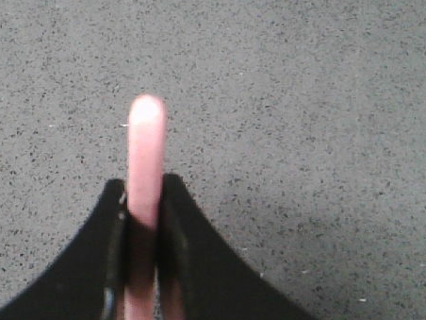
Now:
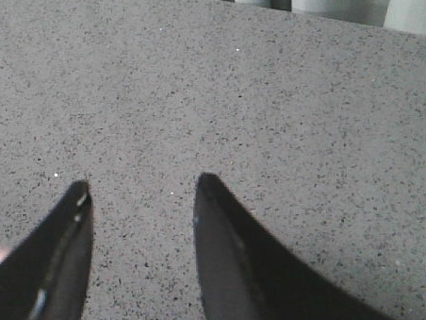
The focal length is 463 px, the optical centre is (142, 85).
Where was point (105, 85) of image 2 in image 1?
out of view
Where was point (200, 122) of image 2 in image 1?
out of view
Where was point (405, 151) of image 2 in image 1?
[101, 32]
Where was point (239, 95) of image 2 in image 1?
out of view
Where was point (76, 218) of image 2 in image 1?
on the gripper
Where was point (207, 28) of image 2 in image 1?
out of view
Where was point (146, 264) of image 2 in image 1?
out of view
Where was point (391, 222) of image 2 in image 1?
[82, 90]
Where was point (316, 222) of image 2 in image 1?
[18, 101]
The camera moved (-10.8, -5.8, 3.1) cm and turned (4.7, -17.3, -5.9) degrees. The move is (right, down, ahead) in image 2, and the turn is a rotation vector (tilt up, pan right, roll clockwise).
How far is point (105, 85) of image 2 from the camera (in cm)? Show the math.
Same point in image 1: out of view, so can't triangulate
Depth ≈ 45.4 cm
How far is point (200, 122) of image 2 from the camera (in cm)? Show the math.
Same point in image 1: out of view, so can't triangulate
Depth ≈ 39.9 cm
